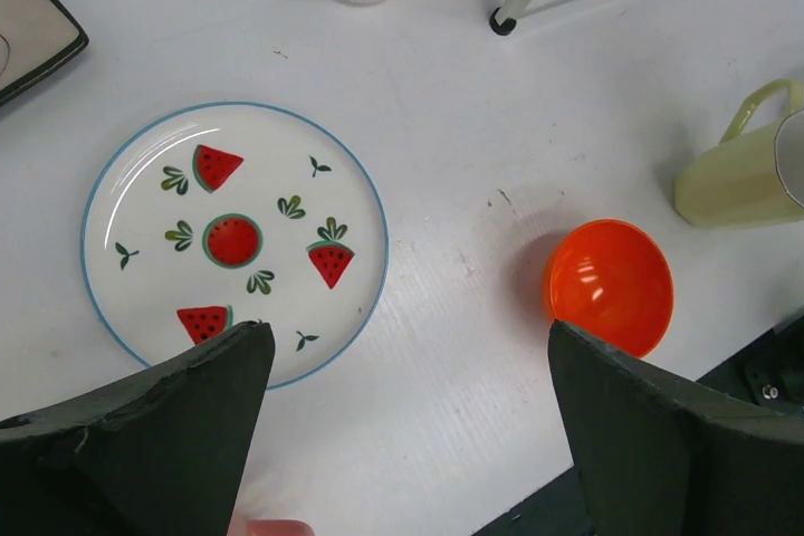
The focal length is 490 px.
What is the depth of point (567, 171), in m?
0.440
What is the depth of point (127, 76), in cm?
35.0
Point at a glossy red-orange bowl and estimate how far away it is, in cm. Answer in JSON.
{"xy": [608, 274], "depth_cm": 40.8}
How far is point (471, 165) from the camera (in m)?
0.415
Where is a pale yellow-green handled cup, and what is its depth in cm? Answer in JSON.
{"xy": [778, 175], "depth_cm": 35.5}
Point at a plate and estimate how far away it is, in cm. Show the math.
Position in the image: (236, 233)
Edges: (85, 213), (386, 268)
Size in the image = sqrt((386 - 85)**2 + (268 - 213)**2) = 306 px
Actual size ~ 21.5 cm
Depth = focal length * actual size / size in the image = 490 * 21.5 / 306 = 34.4 cm
